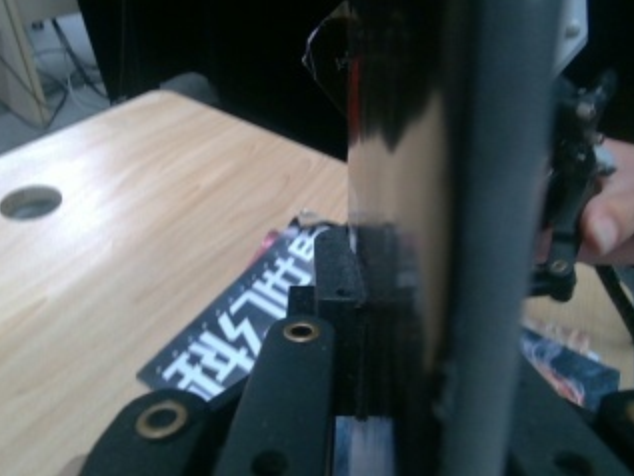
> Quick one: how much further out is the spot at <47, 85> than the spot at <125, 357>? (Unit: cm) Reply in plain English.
The additional distance from the camera to the spot at <47, 85>, beyond the spot at <125, 357>, is 134.4 centimetres.
